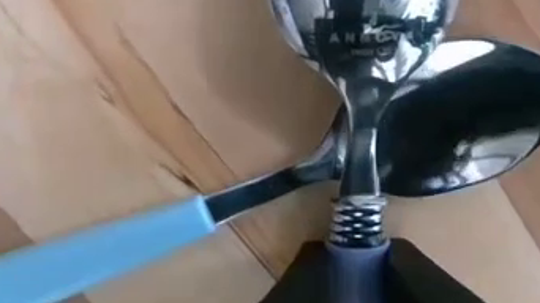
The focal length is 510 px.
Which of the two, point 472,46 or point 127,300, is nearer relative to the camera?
point 472,46

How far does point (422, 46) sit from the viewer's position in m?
0.084

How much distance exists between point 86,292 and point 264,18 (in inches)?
2.81

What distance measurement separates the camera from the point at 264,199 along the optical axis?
0.106 m

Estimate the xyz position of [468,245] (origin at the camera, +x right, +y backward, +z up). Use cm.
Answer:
(4.4, -11.1, -2.1)

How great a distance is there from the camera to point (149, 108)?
104mm

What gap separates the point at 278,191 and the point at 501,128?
4.5cm

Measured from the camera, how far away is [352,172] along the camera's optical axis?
3.63 inches

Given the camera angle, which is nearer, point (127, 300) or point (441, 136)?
point (441, 136)

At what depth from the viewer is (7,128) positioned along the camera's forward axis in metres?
0.105

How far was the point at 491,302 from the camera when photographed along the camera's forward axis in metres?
0.115

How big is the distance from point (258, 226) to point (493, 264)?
2.13 inches

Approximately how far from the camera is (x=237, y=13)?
0.323ft

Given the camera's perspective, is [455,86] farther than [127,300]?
No

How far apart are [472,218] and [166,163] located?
0.067 meters

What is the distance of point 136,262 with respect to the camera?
0.358ft

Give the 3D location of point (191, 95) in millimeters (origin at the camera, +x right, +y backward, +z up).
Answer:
(-15, -103, 11)
